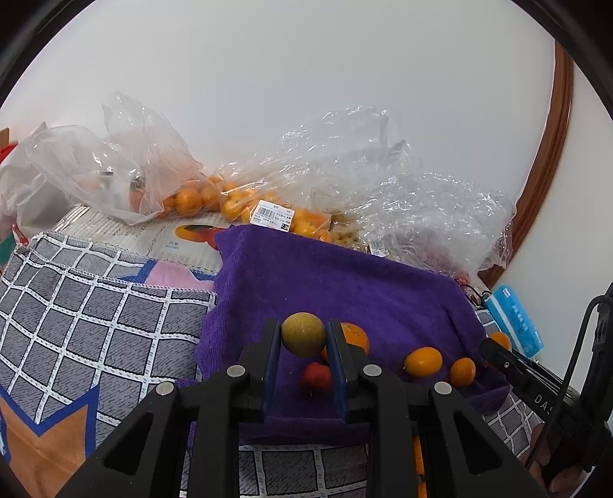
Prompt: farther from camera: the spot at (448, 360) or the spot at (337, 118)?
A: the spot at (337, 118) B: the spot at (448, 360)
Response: A

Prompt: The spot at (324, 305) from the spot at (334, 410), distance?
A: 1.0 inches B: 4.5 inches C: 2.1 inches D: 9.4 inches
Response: B

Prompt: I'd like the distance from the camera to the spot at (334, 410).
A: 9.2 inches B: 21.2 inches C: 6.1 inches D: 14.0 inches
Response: C

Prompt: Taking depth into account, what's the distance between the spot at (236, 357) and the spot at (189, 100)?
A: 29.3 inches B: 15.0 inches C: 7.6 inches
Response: B

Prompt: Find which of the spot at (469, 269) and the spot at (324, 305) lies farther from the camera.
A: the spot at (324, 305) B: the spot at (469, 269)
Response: B

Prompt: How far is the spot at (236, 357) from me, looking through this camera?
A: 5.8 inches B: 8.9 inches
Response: A

